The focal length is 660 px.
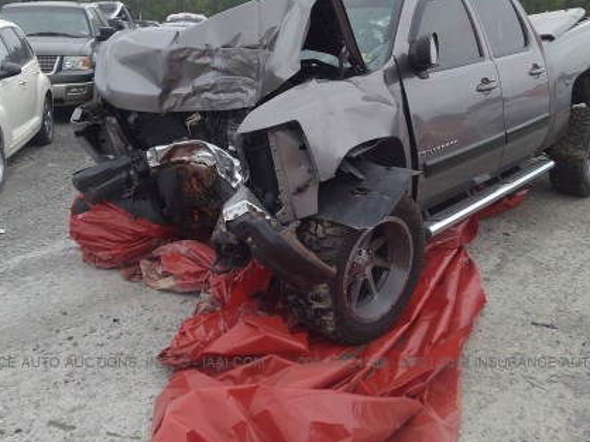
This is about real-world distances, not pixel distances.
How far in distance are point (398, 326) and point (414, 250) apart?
1.41 ft

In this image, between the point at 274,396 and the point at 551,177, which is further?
the point at 551,177

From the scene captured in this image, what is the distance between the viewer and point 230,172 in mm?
3584

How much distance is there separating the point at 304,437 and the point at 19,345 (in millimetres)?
1999

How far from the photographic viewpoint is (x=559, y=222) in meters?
5.72

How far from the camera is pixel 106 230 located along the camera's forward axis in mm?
4744

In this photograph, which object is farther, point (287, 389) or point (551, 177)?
point (551, 177)

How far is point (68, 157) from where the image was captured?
27.1 feet

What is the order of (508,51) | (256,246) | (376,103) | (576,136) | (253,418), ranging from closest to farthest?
(253,418), (256,246), (376,103), (508,51), (576,136)

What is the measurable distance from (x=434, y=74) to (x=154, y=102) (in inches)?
69.6

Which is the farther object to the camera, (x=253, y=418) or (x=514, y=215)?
(x=514, y=215)

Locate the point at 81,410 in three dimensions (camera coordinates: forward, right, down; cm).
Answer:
(311, -100, 88)

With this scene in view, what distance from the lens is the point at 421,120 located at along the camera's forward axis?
398cm

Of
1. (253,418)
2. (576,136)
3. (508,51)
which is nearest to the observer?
(253,418)

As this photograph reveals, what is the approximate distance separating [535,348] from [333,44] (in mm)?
2058

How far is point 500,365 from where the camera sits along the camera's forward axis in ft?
11.5

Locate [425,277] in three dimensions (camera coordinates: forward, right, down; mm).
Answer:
(4064, 798, 343)

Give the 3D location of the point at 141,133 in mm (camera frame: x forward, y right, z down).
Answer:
(4330, -1013, -580)

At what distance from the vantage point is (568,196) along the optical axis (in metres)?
6.42

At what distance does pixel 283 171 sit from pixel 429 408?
1.26 m

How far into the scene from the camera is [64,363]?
350 cm

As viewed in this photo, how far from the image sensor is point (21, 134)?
7.62 m

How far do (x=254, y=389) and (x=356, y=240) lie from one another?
94cm
